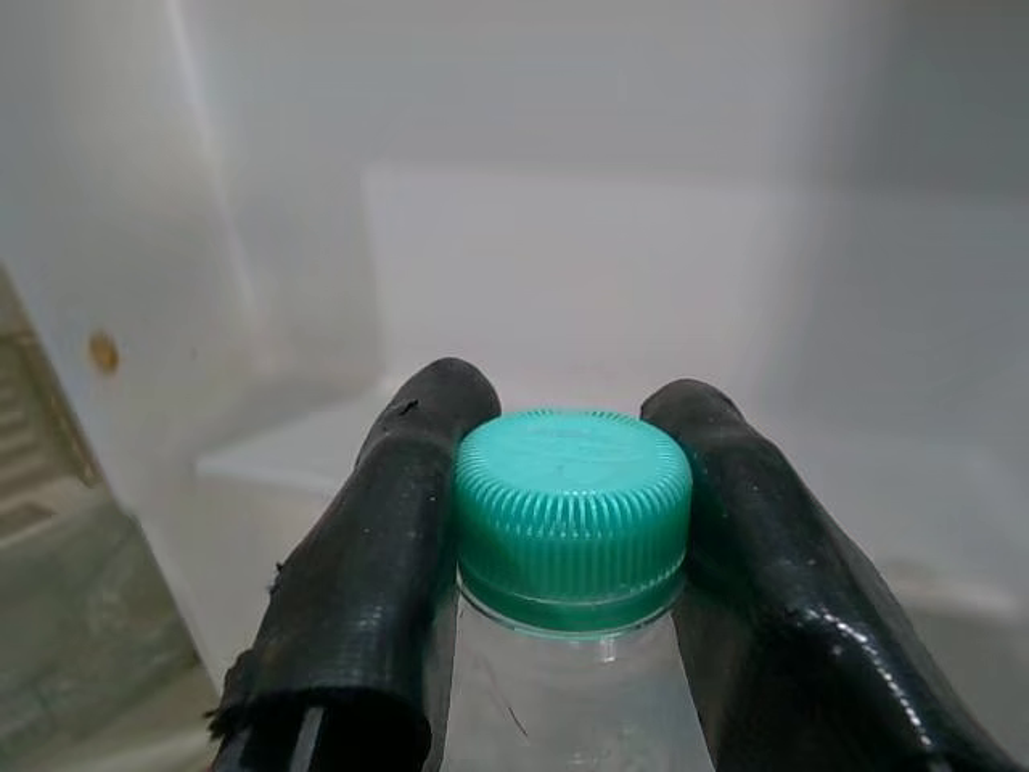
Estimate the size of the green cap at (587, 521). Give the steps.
True size ≈ 2.5 cm
Edge pixels: (459, 521), (687, 521)
Size in the image = 687 - 459 = 228 px
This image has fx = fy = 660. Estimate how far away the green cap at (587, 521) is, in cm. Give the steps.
Depth = focal length · true size / size in the image = 660 · 2.5 / 228 = 7.2 cm
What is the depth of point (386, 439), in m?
0.077
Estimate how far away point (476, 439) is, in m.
0.083
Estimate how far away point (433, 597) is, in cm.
6.1
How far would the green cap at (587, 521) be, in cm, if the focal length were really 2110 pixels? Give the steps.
Depth = focal length · true size / size in the image = 2110 · 2.5 / 228 = 23.1 cm
